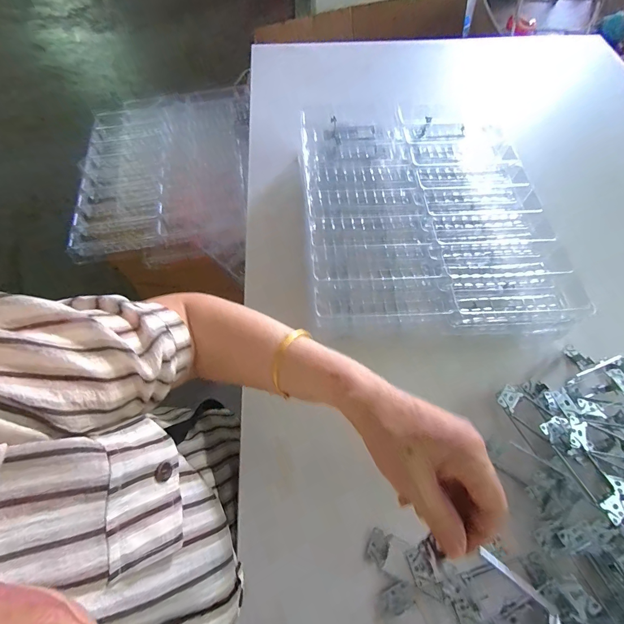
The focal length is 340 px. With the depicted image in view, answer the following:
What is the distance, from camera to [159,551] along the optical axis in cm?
21.5

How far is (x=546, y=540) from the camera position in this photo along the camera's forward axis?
0.340 metres

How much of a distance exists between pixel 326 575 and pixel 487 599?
0.528ft

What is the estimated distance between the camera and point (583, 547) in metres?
0.327

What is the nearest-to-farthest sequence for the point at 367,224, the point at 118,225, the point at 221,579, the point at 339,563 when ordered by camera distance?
the point at 221,579
the point at 339,563
the point at 367,224
the point at 118,225

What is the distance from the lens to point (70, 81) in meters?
1.894

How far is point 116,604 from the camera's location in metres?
0.189

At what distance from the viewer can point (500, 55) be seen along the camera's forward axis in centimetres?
83.5

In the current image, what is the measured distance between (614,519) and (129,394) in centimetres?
47.6

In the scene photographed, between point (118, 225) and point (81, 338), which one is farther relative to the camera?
point (118, 225)

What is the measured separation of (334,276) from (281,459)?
24.1 centimetres

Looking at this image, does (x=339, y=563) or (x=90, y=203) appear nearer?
(x=339, y=563)

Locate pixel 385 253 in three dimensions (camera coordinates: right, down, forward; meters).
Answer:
(0.103, -0.082, 0.472)

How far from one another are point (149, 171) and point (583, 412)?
87.0 centimetres

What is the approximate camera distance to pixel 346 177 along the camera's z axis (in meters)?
0.540

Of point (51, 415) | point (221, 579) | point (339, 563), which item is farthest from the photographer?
point (339, 563)

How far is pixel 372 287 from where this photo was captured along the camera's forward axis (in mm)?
441

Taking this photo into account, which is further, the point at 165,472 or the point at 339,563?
the point at 339,563

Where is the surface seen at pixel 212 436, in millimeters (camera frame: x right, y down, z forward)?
(-134, 167, 451)

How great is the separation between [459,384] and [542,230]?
25.8cm

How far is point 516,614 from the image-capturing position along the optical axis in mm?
323

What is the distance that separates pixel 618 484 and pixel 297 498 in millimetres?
353

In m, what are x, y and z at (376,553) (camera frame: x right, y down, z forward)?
(0.069, 0.255, 0.356)
